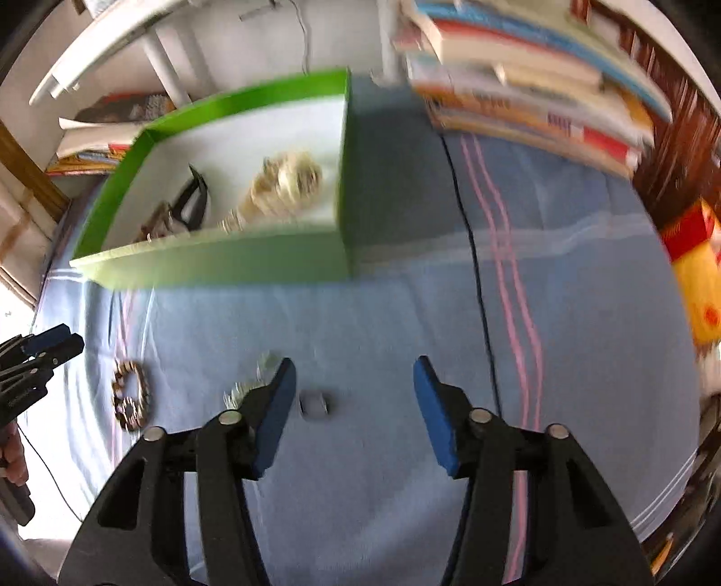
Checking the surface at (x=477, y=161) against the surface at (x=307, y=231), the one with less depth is the surface at (x=307, y=231).
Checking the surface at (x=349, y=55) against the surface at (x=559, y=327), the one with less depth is the surface at (x=559, y=327).
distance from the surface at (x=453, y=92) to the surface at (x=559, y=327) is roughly 253 millimetres
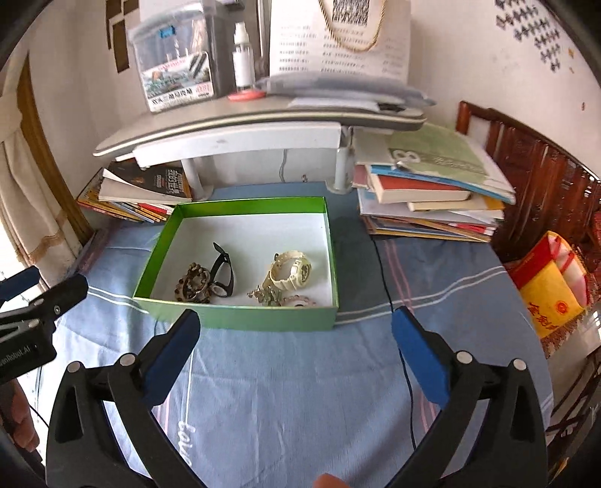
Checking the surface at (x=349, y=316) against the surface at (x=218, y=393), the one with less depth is the surface at (x=218, y=393).
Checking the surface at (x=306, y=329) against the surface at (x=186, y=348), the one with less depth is the surface at (x=186, y=348).
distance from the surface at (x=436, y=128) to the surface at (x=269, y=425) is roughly 584 millimetres
